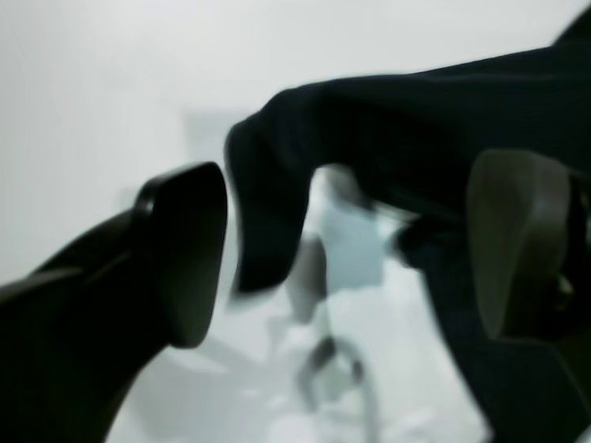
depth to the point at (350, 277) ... 277 mm
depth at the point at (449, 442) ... 270 mm
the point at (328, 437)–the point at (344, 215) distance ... 143 mm
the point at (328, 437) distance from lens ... 276 mm
